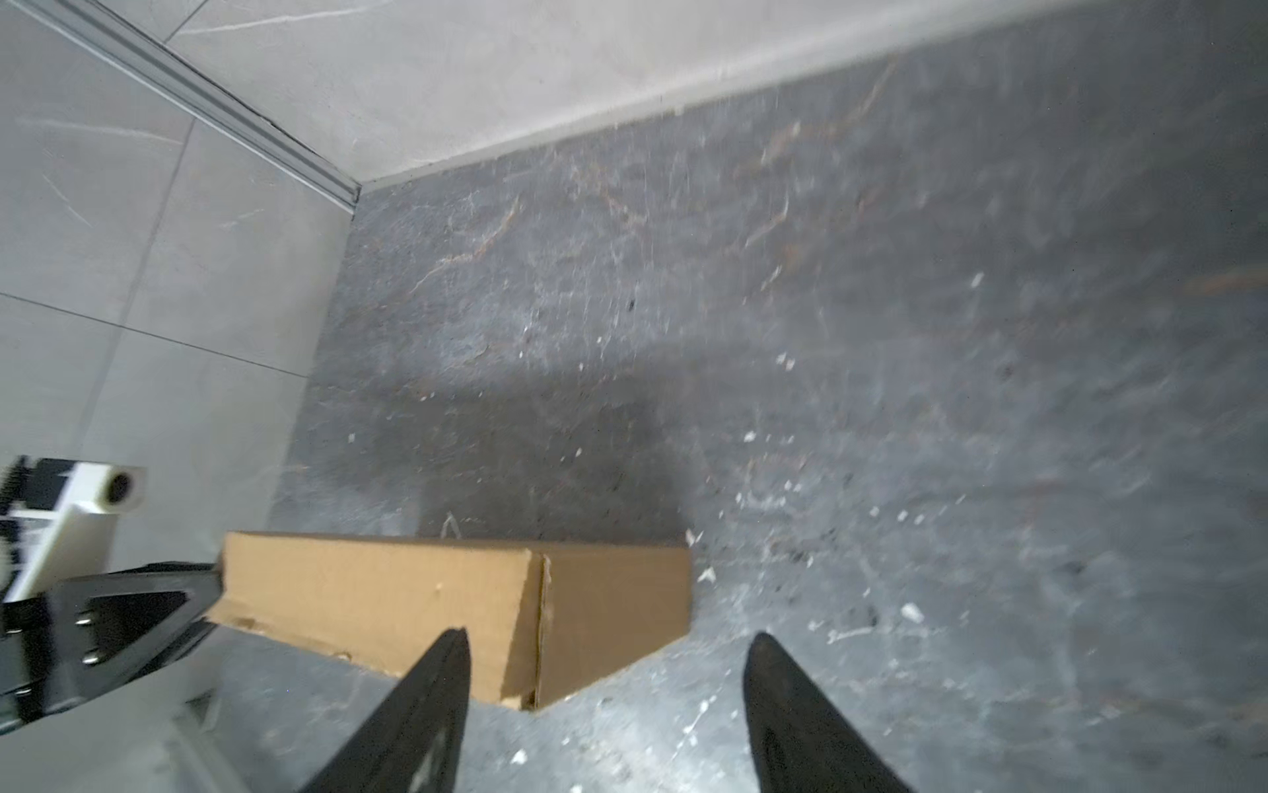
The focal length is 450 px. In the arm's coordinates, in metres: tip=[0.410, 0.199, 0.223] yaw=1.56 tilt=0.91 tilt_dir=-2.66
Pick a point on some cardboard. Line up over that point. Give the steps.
Cardboard: pixel (561, 609)
Going straight down, the gripper lands at: (784, 580)
Gap right in the picture ≈ -0.059 m
Gap up in the picture ≈ -0.003 m
Picture right, in the arm's axes = (cos(yaw), sin(yaw)) = (cos(1.56), sin(1.56)) = (0.011, 1.000)
Picture up, in the arm's axes = (-sin(yaw), cos(yaw)) = (-1.000, 0.011)
Move = gap right × picture right + gap up × picture up = -0.059 × (0.011, 1.000) + (-0.003) × (-1.000, 0.011) = (0.002, -0.059) m
New position = tip + move = (0.410, 0.199) + (0.002, -0.059) = (0.412, 0.140) m
Length of the move = √(0.002² + (-0.059)²) = 0.059 m
Lined up already (within 0.02 m)? 0.059 ≥ 0.02, so no
